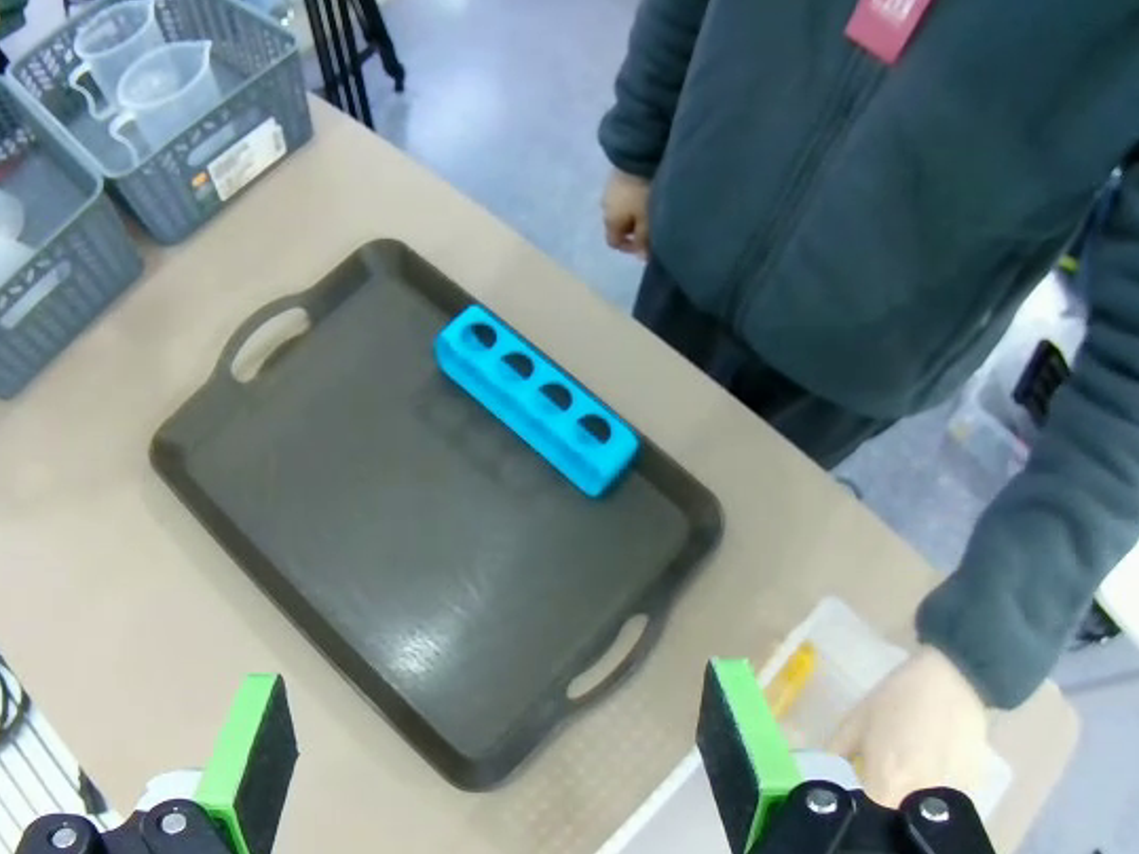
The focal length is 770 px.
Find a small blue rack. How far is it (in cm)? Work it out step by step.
Position in the image: (487, 358)
Opposite edges: (448, 323), (621, 472)
Size in the image = √((621 - 448)² + (472 - 323)²) = 228 px
True size ≈ 17.4 cm
Depth = focal length × true size / size in the image = 770 × 17.4 / 228 = 58.8 cm
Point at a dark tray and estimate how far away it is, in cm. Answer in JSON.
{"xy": [449, 569], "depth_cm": 57.8}
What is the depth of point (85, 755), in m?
0.539
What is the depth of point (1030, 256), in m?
0.421
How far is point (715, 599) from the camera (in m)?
0.567
